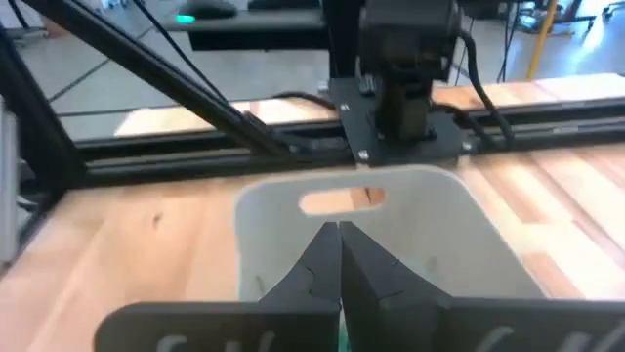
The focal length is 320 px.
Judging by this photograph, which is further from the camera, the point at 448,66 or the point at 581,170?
the point at 581,170

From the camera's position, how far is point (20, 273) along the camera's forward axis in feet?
0.828

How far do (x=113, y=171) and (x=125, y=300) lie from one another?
0.158 meters

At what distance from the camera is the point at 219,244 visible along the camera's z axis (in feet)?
0.872

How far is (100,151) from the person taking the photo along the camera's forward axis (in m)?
0.352

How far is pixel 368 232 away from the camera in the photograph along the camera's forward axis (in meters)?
0.230

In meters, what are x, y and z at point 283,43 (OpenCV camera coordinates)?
(-0.056, -0.280, 0.660)

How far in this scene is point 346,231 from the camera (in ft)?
0.317

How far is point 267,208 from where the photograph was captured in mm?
205

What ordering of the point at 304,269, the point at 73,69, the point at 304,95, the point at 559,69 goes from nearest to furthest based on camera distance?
the point at 304,269, the point at 304,95, the point at 559,69, the point at 73,69

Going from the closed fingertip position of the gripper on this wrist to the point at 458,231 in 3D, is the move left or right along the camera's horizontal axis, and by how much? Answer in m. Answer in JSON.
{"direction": "right", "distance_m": 0.080}

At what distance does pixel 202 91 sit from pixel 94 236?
162 mm

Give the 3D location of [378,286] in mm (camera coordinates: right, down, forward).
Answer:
(14, 22, 64)

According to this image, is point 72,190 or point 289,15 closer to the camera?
point 72,190

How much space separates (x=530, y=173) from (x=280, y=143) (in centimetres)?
25.8

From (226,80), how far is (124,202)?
95.62 inches

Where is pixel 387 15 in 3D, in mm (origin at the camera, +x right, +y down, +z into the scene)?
(64, -135, 262)

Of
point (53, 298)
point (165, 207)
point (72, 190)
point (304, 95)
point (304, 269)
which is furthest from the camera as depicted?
point (304, 95)

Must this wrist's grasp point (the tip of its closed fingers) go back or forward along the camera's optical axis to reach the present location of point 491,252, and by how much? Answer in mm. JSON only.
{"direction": "forward", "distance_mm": 53}

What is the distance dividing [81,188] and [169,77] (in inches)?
6.70

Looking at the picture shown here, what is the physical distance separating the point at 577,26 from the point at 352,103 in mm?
4451

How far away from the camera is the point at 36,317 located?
0.221 metres

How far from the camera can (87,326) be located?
0.213 m

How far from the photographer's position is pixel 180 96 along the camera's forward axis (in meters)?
0.277

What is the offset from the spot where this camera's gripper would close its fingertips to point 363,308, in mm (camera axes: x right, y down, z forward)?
(1, 11, -39)

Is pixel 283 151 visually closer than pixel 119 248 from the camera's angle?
No

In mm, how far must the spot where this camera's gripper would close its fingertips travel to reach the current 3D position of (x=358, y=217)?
114
